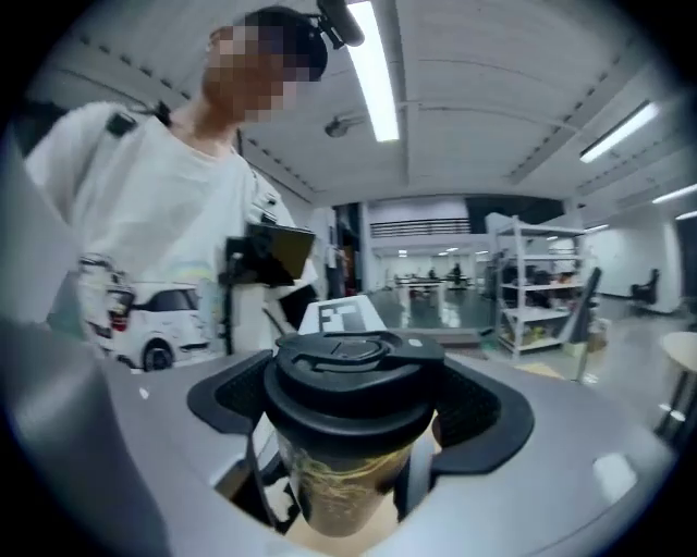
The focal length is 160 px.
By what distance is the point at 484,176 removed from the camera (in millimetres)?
1994

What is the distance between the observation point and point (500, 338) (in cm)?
192.1

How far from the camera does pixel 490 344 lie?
1.936 m

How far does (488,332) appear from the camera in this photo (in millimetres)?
2153

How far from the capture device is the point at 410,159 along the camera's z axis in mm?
1637

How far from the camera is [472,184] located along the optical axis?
210.4 cm

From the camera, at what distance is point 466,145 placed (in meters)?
1.429
